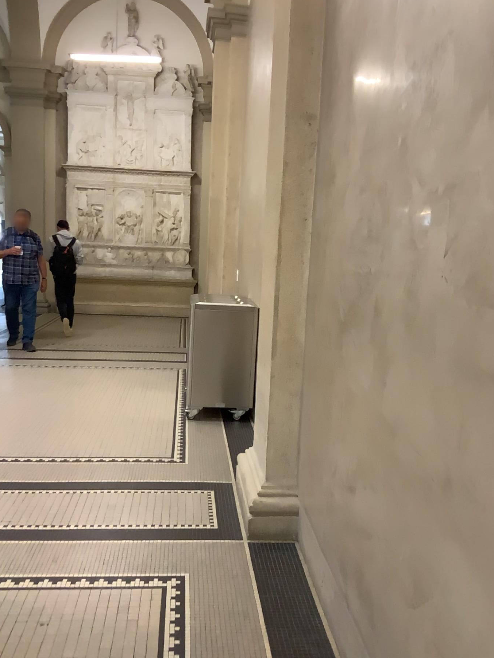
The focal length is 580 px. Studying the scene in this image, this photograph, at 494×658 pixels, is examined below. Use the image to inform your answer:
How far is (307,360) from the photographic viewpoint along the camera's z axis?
304 centimetres

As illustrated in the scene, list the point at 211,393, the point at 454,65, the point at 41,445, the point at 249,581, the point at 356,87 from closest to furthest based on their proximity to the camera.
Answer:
the point at 454,65, the point at 356,87, the point at 249,581, the point at 41,445, the point at 211,393

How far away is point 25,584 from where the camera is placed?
2.55m

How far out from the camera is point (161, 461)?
13.2 feet

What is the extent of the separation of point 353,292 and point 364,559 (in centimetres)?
94

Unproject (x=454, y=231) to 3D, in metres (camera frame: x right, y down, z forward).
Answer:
(0.49, -0.23, 1.39)

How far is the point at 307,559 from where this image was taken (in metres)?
2.79

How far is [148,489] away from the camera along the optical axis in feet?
11.8

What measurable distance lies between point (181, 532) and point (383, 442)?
63.9 inches

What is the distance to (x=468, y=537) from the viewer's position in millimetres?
1277

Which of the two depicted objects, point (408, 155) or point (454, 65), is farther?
point (408, 155)

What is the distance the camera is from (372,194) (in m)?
2.01

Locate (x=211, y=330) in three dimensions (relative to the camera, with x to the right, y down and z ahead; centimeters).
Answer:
(-30, 1, 487)

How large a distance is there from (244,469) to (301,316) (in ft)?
3.36

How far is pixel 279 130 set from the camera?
2.88 metres

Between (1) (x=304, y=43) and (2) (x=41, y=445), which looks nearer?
(1) (x=304, y=43)

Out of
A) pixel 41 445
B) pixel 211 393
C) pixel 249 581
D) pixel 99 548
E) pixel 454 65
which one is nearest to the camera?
pixel 454 65

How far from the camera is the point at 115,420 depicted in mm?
4699

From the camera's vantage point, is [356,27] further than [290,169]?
No

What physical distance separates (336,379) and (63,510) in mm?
1819

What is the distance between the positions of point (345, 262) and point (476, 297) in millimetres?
1066

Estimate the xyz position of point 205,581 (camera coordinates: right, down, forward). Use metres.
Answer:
(-0.19, 1.14, 2.64)

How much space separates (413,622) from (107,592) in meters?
1.46
